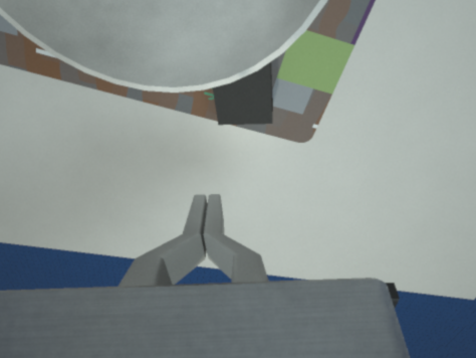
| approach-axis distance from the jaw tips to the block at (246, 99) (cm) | 9.7 |
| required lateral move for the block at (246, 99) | right |
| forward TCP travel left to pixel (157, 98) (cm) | 12.9 |
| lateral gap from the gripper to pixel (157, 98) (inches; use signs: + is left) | 2.2 |
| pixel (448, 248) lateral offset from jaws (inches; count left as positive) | -8.6 |
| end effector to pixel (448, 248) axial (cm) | 10.4 |
